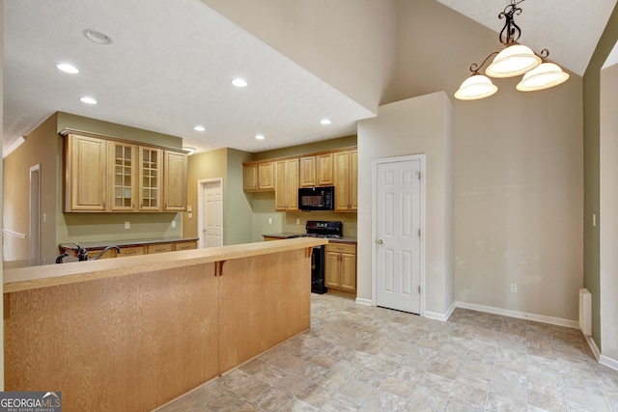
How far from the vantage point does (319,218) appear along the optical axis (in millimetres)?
5680

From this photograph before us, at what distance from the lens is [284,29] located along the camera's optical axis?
8.38 ft

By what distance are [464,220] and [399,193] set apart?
105cm

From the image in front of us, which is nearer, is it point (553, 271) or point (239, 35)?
point (239, 35)

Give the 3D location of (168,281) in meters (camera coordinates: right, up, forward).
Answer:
(-0.99, -0.53, 2.04)

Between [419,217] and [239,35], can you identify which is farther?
[419,217]

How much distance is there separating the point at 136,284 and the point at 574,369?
361 centimetres

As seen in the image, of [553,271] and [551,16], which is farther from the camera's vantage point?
[553,271]

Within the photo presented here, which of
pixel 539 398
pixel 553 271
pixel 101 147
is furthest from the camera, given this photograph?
pixel 101 147

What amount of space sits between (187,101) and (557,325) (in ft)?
17.1

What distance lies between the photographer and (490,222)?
3906 millimetres

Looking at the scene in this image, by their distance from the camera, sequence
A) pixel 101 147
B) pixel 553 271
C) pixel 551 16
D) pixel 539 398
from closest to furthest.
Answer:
pixel 539 398 < pixel 551 16 < pixel 553 271 < pixel 101 147

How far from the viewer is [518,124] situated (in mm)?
3717

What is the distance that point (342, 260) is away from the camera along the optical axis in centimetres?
464

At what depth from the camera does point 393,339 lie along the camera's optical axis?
3.09m

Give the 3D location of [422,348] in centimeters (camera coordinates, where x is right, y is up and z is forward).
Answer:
(113, -142, 288)

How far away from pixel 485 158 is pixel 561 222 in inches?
45.2

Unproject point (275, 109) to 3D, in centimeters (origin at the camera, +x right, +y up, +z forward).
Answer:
(-44, 128, 382)

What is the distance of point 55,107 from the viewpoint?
3734mm

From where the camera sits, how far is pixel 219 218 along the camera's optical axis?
6.36 meters

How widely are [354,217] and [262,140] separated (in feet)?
7.47

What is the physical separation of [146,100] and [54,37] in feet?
4.21

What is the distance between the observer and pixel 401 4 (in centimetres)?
476
